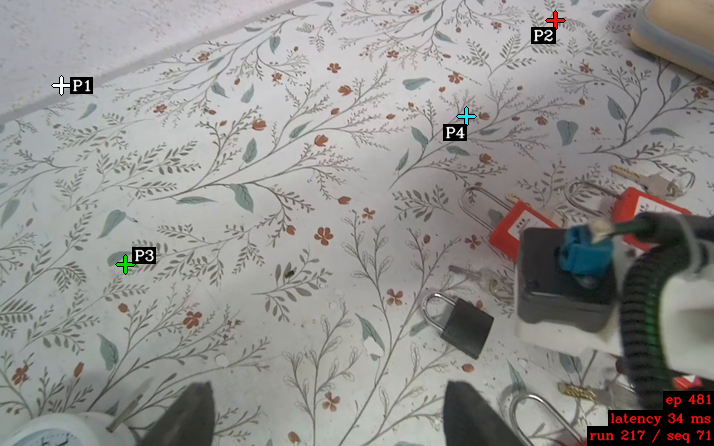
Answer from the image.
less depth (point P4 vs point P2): point P4
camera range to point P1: 0.442 m
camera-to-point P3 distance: 0.316 m
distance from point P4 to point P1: 0.516 m
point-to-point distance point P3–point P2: 0.551 m
